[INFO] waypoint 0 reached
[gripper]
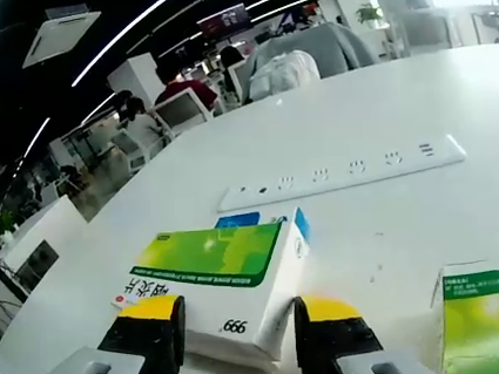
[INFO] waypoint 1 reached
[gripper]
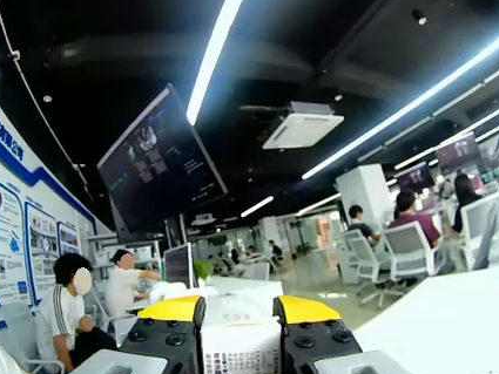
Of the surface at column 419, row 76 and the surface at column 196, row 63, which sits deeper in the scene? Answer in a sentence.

Of the surface at column 419, row 76 and the surface at column 196, row 63, the one farther from the camera is the surface at column 419, row 76.

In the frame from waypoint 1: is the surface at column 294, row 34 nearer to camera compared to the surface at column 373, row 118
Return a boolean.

True

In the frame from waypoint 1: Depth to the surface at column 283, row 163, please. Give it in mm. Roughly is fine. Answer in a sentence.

The surface at column 283, row 163 appears at a camera distance of 5003 millimetres.

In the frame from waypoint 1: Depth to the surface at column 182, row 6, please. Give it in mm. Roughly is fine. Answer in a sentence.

From the lens, the surface at column 182, row 6 is about 1598 millimetres away.

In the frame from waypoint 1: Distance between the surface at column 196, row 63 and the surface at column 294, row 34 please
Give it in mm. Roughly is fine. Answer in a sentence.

The Euclidean distance from the surface at column 196, row 63 to the surface at column 294, row 34 measures 1023 millimetres.

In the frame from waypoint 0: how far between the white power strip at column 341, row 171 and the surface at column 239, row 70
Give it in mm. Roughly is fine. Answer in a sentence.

The real-world distance between the white power strip at column 341, row 171 and the surface at column 239, row 70 is approximately 1860 millimetres.

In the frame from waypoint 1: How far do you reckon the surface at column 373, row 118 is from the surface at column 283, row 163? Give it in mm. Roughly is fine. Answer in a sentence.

A straight line from the surface at column 373, row 118 to the surface at column 283, row 163 would be 2013 millimetres long.

